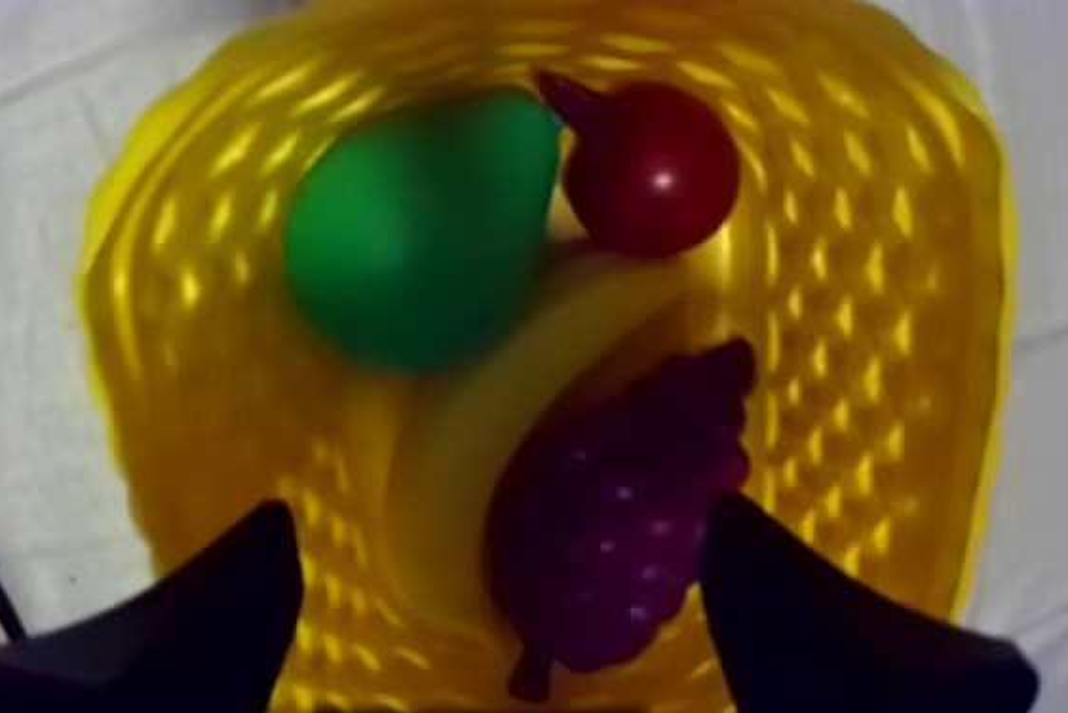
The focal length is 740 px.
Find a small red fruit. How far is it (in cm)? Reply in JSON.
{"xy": [652, 164], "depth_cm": 17.4}
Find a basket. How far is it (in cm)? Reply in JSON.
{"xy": [861, 250], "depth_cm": 17.6}
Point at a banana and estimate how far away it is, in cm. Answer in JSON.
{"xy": [605, 293], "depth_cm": 19.8}
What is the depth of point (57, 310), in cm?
21.6
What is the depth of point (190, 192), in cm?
13.3
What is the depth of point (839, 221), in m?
0.18
